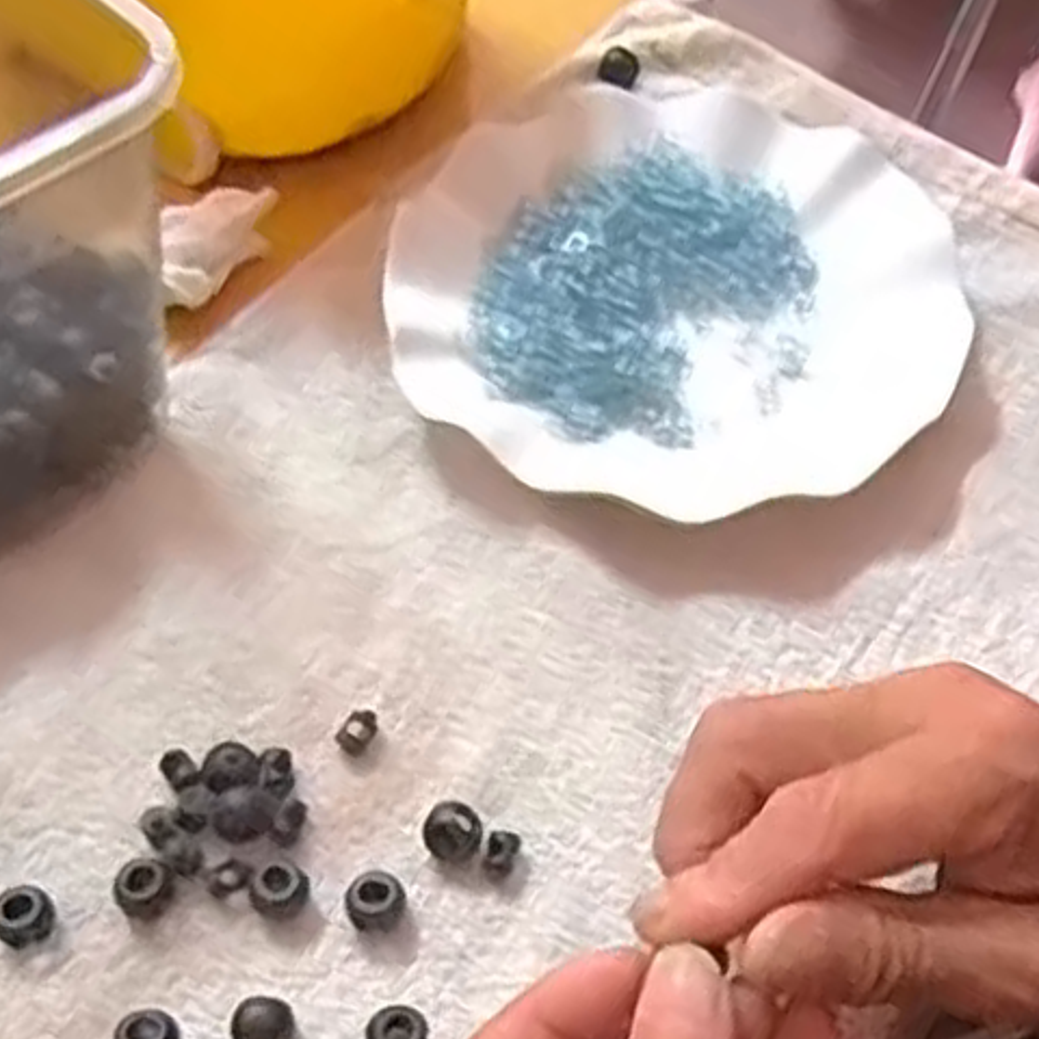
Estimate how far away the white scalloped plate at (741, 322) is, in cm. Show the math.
Edge pixels: (382, 303), (971, 303)
Real span: about 19.5 cm
Span in pixels = 971 - 382 = 589 px
Focal length: about 1440 px
Distance from the camera = focal length * real span / span in pixels = 1440 * 19.5 / 589 = 47.7 cm
